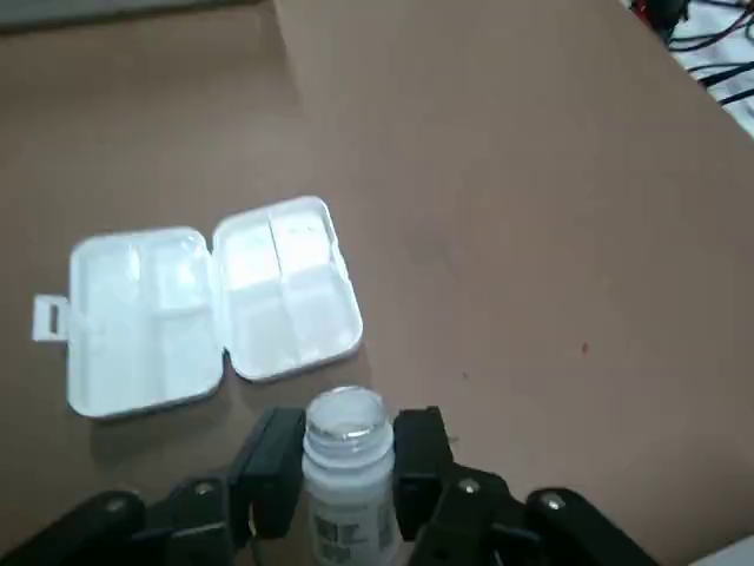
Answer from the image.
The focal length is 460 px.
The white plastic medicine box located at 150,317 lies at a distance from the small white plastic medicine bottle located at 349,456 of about 0.186 m.
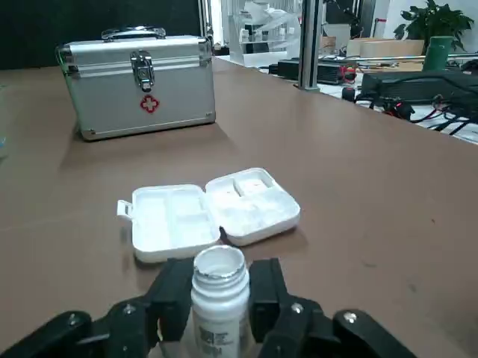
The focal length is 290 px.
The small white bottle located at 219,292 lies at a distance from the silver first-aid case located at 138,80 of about 0.462 m.
